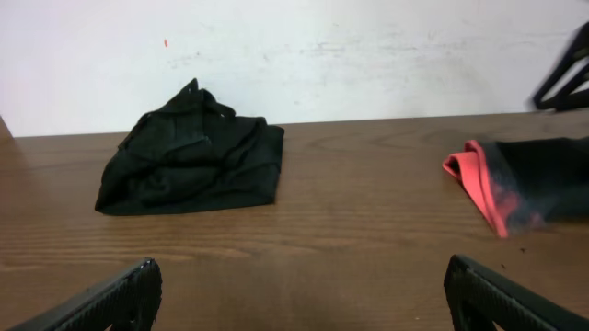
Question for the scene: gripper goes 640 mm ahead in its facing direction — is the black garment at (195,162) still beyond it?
No
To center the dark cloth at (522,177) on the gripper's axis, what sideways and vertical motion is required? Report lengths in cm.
Right 28 cm, down 11 cm
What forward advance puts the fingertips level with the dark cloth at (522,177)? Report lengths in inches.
10 in
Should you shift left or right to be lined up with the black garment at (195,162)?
Left
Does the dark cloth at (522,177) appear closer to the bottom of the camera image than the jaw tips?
No
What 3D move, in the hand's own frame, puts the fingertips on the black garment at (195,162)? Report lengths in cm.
Left 13 cm, down 9 cm, forward 27 cm
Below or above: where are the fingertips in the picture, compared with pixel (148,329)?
Above
